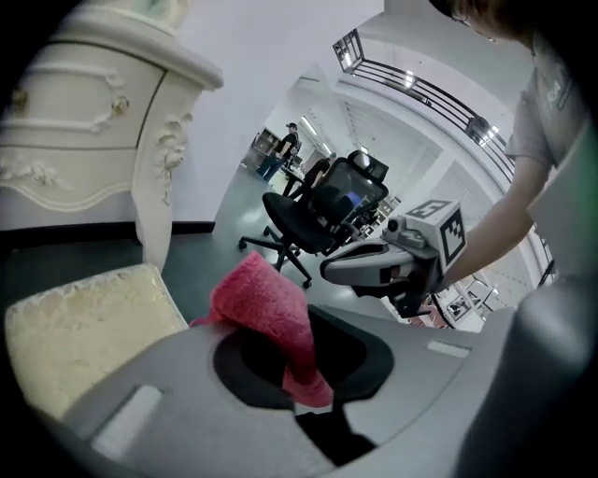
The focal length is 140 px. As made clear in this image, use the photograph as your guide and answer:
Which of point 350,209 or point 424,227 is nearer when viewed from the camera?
point 424,227

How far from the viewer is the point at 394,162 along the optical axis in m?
3.230

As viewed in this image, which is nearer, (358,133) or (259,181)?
(259,181)

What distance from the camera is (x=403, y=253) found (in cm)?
14.5

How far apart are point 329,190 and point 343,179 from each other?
155 mm

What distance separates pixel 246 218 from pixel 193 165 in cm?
86.9

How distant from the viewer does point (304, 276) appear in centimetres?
125.9

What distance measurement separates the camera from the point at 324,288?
1.351 m

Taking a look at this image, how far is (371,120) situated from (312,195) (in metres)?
2.935

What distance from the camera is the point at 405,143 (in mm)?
2171

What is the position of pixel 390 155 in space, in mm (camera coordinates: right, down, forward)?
(2525, -2168, 3138)

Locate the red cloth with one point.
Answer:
[265, 301]

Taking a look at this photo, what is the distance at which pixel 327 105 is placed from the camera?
291.6cm

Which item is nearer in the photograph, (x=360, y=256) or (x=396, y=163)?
(x=360, y=256)

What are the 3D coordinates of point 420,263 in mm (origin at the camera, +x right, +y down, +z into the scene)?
(147, 35, 136)

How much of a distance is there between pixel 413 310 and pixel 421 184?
231.9 cm

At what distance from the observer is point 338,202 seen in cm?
109.9

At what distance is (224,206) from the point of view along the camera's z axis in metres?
1.326
